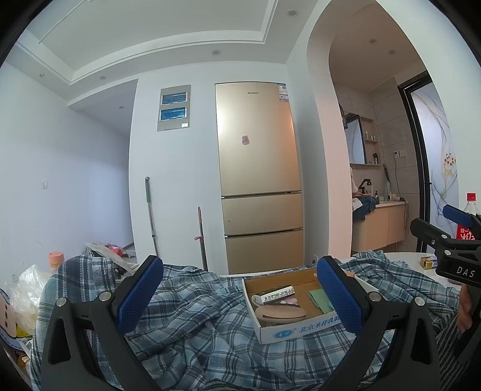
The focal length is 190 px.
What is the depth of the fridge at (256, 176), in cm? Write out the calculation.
Actual size ≈ 51.5 cm
Edges: (220, 179), (298, 173)
Size in the image = sqrt((298 - 220)^2 + (179 - 173)^2) = 78 px
Depth = focal length * actual size / size in the image = 190 * 51.5 / 78 = 125.4 cm
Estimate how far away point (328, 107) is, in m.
1.251
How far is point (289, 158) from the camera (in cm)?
116.7
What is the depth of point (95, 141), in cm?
232.1
